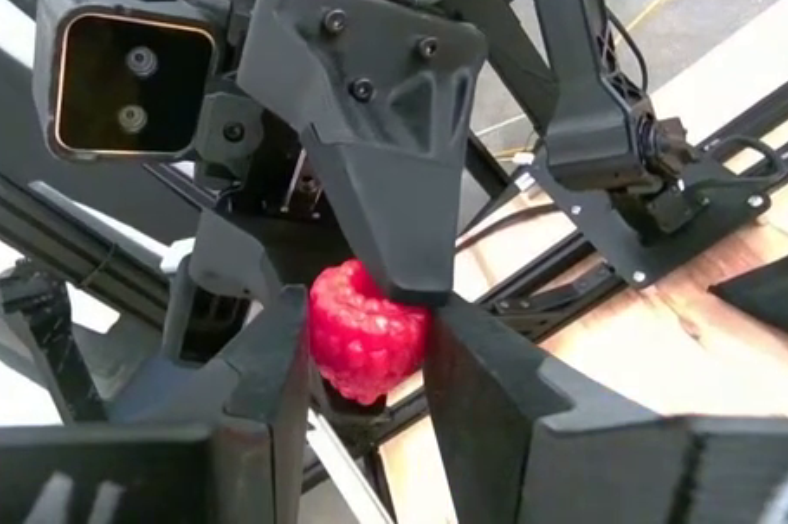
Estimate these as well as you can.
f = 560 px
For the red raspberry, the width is 0.022 m.
